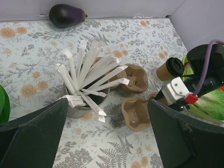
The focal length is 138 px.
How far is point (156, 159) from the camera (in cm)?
48.4
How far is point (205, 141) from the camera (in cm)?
6.1
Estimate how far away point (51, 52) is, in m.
0.463
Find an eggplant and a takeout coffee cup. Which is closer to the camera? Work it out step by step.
Eggplant: pixel (67, 14), depth ≈ 46.5 cm
Takeout coffee cup: pixel (161, 73), depth ≈ 58.9 cm
Depths: 46.5 < 58.9
Closer to the camera: eggplant
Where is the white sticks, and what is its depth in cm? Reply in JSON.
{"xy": [91, 68], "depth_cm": 33.0}
